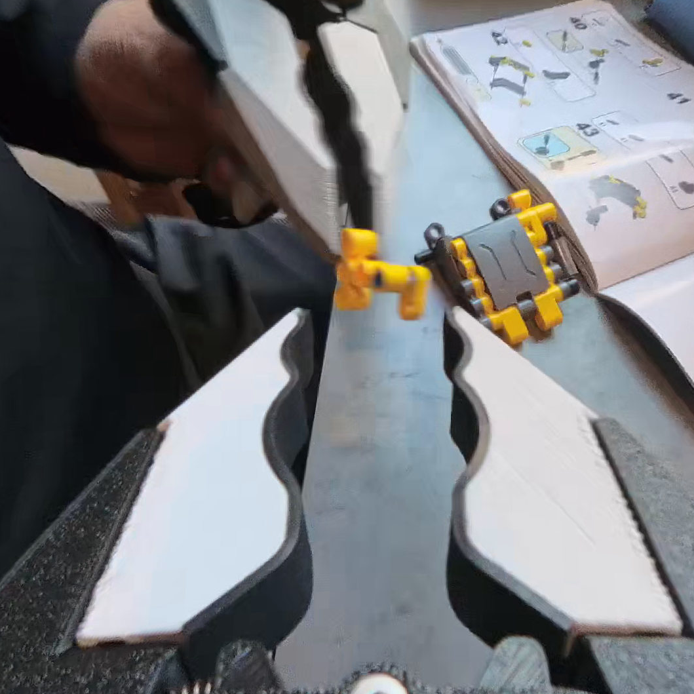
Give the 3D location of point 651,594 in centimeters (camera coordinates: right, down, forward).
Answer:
(3.9, 3.1, 6.2)

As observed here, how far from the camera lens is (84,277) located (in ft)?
0.777

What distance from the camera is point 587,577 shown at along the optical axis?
0.213 feet

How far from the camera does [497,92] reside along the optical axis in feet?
0.908

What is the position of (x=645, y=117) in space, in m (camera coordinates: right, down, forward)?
(0.149, -0.112, 0.255)

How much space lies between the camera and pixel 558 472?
0.267ft

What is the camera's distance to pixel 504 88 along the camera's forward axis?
279 millimetres

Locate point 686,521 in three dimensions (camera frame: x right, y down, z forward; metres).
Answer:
(0.050, 0.025, 0.072)

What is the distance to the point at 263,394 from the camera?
0.103m

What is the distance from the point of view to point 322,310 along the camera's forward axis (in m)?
0.335

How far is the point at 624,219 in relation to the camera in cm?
22.2

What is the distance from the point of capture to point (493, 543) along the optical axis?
0.070m
